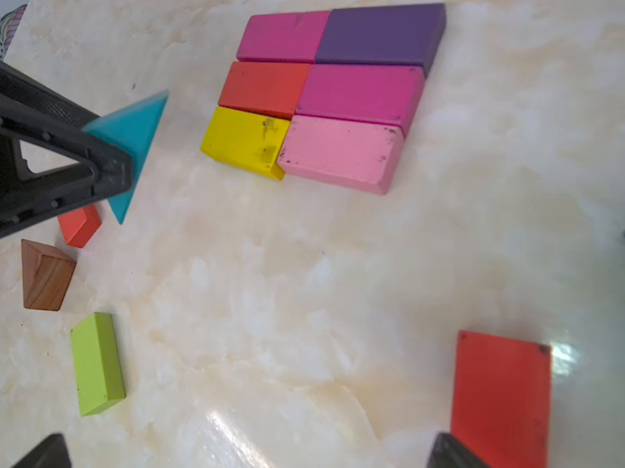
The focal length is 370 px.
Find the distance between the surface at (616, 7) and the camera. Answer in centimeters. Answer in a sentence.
The z-distance from the camera to the surface at (616, 7) is 18.3 cm.

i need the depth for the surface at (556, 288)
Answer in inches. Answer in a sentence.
Relative to the camera, the surface at (556, 288) sits at a depth of 6.5 in.

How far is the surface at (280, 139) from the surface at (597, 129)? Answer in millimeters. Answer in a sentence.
The vector from the surface at (280, 139) to the surface at (597, 129) has a length of 139 mm.

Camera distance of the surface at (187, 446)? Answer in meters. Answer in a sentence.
The z-distance from the camera to the surface at (187, 446) is 0.204 m.

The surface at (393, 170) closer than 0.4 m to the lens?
yes

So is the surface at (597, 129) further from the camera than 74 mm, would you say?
yes

